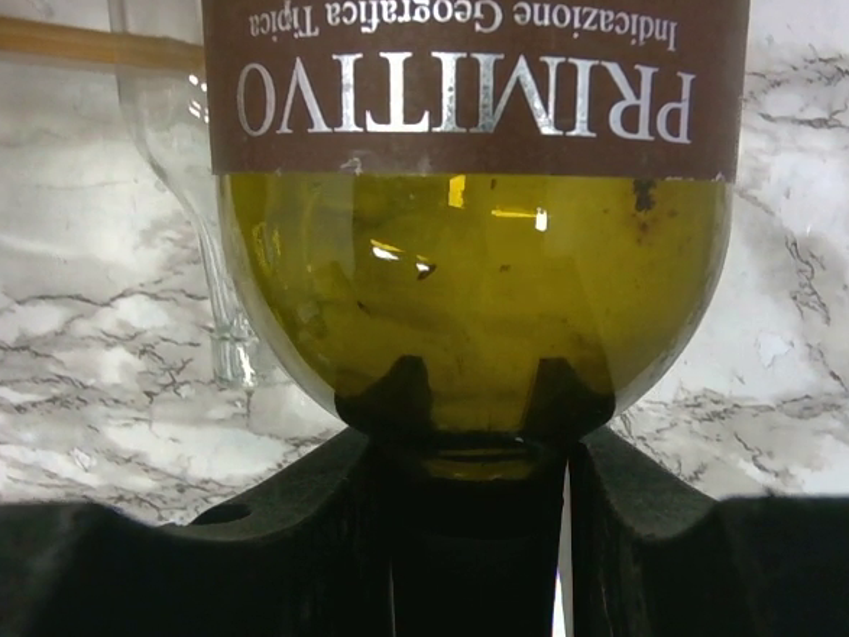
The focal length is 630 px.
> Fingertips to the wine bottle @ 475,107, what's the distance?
I estimate 9 centimetres.
